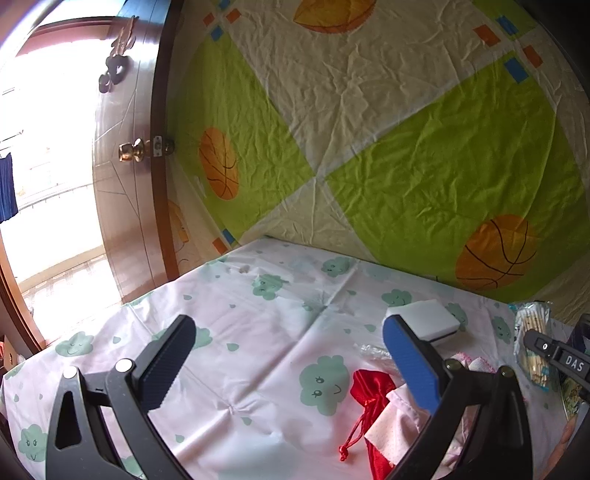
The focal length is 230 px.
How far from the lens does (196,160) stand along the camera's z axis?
0.494 m

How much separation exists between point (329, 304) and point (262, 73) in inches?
15.51

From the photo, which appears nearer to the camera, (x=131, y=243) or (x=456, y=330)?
(x=456, y=330)

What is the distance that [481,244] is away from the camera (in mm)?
238

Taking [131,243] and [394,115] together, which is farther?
[131,243]

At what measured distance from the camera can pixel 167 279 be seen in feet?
1.939

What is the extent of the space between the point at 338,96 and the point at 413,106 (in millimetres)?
111

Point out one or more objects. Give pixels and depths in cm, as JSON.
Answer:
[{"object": "brown wooden door", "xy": [125, 185], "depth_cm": 55.5}, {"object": "brass knob", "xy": [129, 151], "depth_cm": 43.2}, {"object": "white sponge block", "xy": [424, 318], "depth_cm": 21.4}, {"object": "red satin drawstring pouch", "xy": [369, 391], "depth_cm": 14.1}, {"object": "pale cloth", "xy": [258, 351], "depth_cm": 20.5}]

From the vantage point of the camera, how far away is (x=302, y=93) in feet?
0.950

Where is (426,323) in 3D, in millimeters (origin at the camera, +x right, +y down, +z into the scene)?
(151, 78, 205)

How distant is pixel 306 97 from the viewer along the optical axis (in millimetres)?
290

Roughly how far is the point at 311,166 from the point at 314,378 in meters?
0.295

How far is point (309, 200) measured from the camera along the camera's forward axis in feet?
1.200

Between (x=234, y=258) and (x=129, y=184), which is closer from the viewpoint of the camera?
(x=234, y=258)

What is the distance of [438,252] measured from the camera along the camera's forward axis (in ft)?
0.933

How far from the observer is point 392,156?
0.265 m

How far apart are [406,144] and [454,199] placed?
0.328 ft

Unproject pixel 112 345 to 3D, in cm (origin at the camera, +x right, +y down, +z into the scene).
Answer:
(-19.4, 10.2, 17.6)
